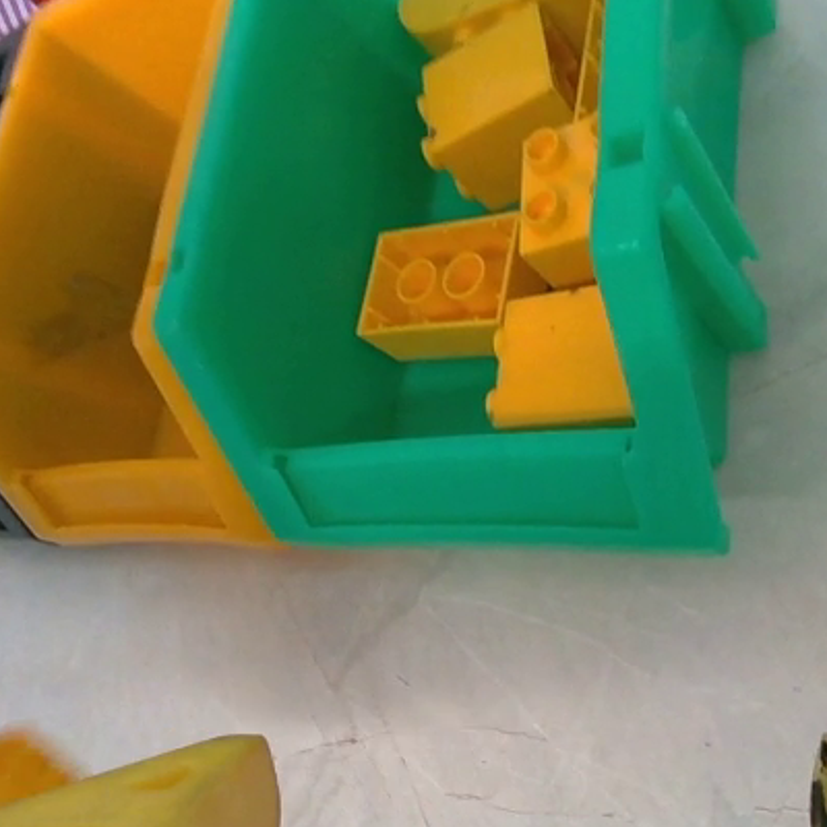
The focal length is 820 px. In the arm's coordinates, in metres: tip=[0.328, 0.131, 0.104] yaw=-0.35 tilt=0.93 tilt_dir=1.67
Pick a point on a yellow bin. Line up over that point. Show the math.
Yellow bin: pixel (87, 435)
Where the gripper would land: (768, 769)
Gap right in the picture ≈ -0.219 m
Gap up in the picture ≈ 0.112 m
Picture right, in the arm's axes = (cos(yaw), sin(yaw)) = (cos(-0.35), sin(-0.35)) = (0.939, -0.343)
Picture up, in the arm's axes = (-sin(yaw), cos(yaw)) = (0.343, 0.939)
Move = gap right × picture right + gap up × picture up = -0.219 × (0.939, -0.343) + 0.112 × (0.343, 0.939) = (-0.167, 0.180) m
Goal = tip + move = (0.328, 0.131) + (-0.167, 0.180) = (0.161, 0.311) m
Distance to move = √((-0.167)² + 0.180²) = 0.246 m
Lined up already (within 0.02 m)? 0.246 ≥ 0.02, so no
